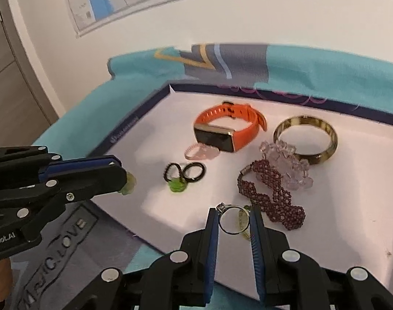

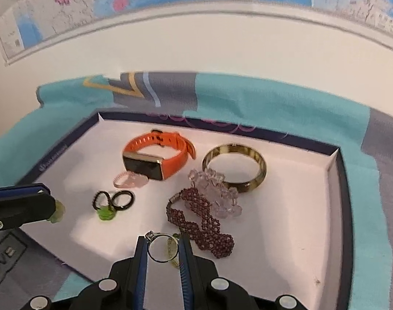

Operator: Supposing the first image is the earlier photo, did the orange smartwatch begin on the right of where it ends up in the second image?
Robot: Yes.
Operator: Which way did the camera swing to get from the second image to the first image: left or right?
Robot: Left.
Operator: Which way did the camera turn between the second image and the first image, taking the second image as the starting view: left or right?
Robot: Left.
